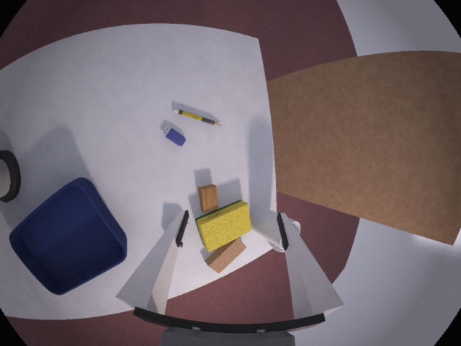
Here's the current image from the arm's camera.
Taken left-right from the claw, the plug at x=173, y=136 is located 3.9 inches left.
The planar move that aligns the end effector with the box at x=225, y=255 is 0.7 inches left and 8.1 inches down.
The side of the gripper that the pencil at x=195, y=117 is on is the left.
